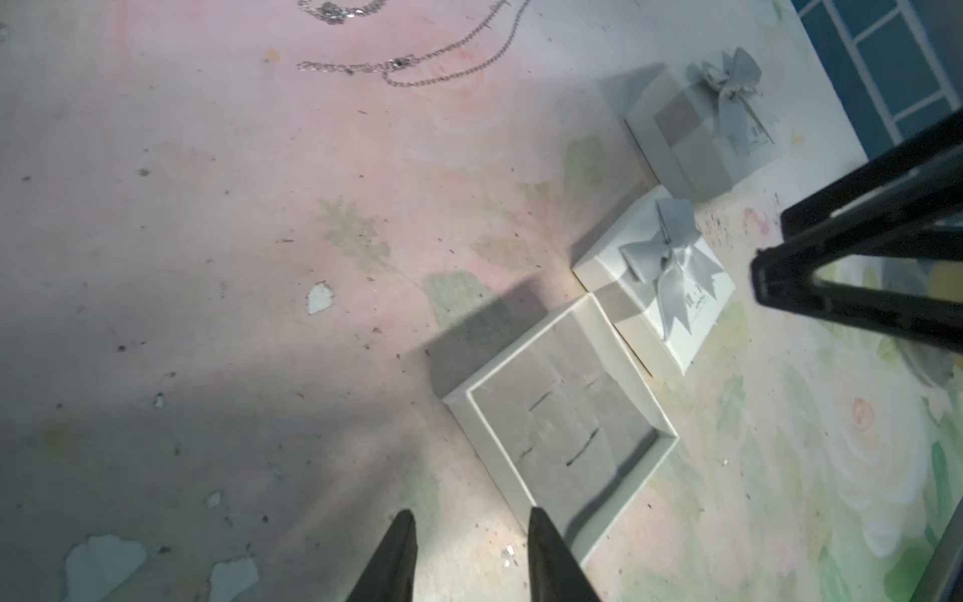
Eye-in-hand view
end effector tip to the grey felt insert distance: 2.9 inches
